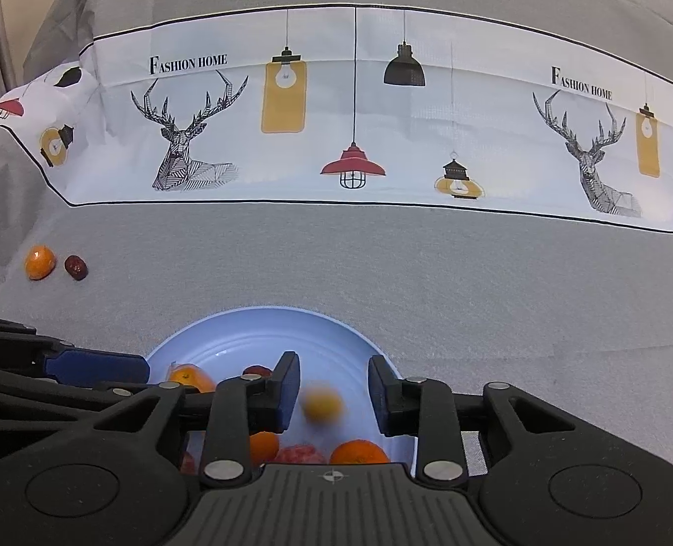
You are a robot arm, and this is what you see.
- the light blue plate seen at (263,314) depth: 283 mm
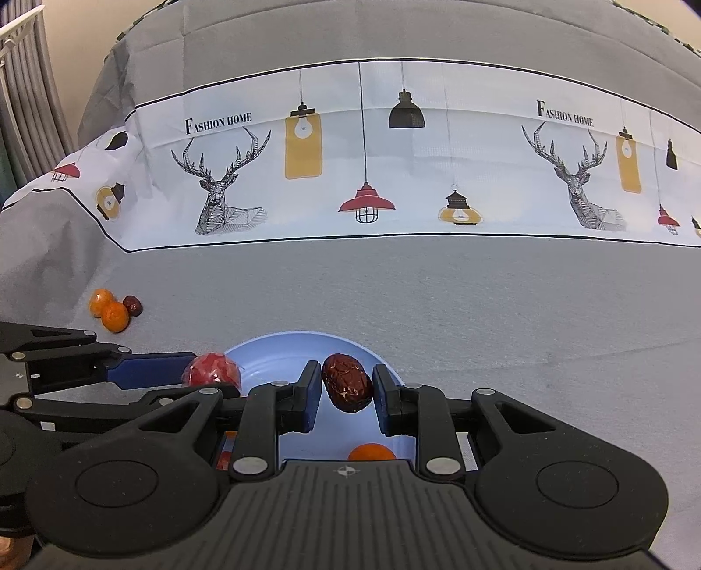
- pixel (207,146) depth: 509 mm
